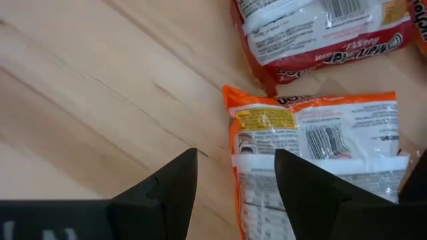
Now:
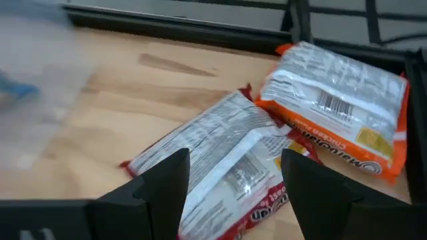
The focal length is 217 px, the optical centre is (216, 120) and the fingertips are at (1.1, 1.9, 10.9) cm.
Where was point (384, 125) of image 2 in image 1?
out of view
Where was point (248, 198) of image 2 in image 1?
[335, 32]
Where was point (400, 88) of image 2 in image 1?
out of view
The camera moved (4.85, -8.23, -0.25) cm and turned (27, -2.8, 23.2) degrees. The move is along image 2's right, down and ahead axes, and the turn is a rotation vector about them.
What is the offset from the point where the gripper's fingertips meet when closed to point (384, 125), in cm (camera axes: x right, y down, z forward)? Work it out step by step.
Same point in image 1: out of view, so can't triangulate
Estimated depth ≈ 17.9 cm
Right of the camera = (x - centre x) · depth / focal length = (384 - 216) · 17.9 / 217 = 13.9 cm
Down from the camera = (y - centre y) · depth / focal length = (125 - 120) · 17.9 / 217 = 0.4 cm
From the fingertips = (right, down, depth) - fingertips = (13.9, 0.4, 17.9) - (1.1, 1.9, 10.9) = (12.8, -1.5, 7.0) cm
Between the fingers? no
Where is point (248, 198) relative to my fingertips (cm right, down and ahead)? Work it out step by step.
Same point in image 1: (335, 32)
Lens distortion: small
Corrected for the turn = (335, 32) rotated by (-27, 2.8, -23.2) degrees = (313, 98)
Shift in y = 98 - 198 = -100 px
Pixels from centre = 98 - 120 = -22 px
Depth = (focal length · move down - pixels from centre · move ahead) / shift = (217 · (-8.23) - (-22) · (-0.25)) / (-100) = (-1785.91 - 5.5) / (-100) = -1791.41 / (-100) = 17.9 cm
Right of the camera = (x - centre x) · depth / focal length = (248 - 216) · 17.9 / 217 = 2.6 cm
Down from the camera = (y - centre y) · depth / focal length = (198 - 120) · 17.9 / 217 = 6.4 cm
From the fingertips = (right, down, depth) - fingertips = (2.6, 6.4, 17.9) - (1.1, 1.9, 10.9) = (1.5, 4.5, 7.0) cm
Between the fingers? no
